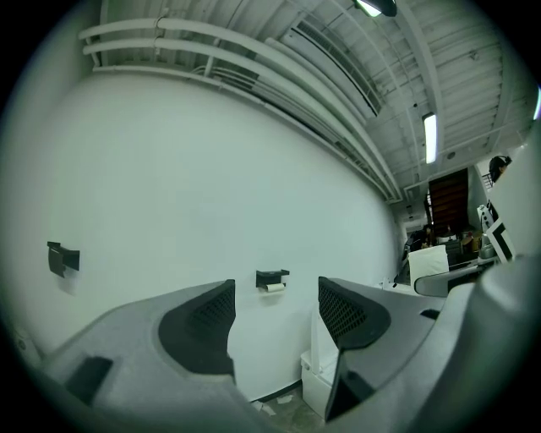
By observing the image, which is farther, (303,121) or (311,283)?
(303,121)

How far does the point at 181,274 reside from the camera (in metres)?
0.497

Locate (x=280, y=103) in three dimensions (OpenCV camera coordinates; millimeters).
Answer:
(77, -1143, 1039)

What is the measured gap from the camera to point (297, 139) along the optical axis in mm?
1253

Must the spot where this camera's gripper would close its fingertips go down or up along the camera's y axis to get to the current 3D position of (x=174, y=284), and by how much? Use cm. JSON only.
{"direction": "down", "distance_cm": 26.4}

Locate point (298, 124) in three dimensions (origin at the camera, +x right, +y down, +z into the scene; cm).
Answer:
(27.1, -95.3, 114.2)

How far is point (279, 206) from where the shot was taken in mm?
902

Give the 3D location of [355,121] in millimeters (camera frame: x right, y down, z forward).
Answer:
(897, -1034, 1046)

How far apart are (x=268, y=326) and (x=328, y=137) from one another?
6.572ft

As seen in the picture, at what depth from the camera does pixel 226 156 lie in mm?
784

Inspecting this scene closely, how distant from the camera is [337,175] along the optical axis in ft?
4.947

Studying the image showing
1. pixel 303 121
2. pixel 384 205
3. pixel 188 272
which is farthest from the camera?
pixel 384 205

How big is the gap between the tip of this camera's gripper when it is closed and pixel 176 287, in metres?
0.645

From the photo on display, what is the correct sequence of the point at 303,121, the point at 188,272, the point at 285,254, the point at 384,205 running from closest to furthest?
1. the point at 188,272
2. the point at 285,254
3. the point at 303,121
4. the point at 384,205

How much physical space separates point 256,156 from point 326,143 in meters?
0.987

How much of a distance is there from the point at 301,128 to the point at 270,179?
77.8 cm

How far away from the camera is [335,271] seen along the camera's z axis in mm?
1062

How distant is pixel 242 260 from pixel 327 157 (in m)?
1.563

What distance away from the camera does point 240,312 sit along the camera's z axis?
22.81 inches

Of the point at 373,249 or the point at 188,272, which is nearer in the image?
the point at 188,272

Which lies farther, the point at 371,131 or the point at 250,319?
the point at 371,131

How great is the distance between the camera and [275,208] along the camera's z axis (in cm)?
88.4

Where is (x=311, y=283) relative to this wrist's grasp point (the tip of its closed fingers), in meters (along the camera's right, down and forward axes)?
(0.287, 0.458, 0.773)

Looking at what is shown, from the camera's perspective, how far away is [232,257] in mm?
652

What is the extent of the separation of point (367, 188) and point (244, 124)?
7.800ft

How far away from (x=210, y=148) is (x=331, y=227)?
1213 mm

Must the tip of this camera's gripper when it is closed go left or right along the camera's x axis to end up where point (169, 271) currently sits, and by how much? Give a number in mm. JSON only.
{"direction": "left", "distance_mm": 487}
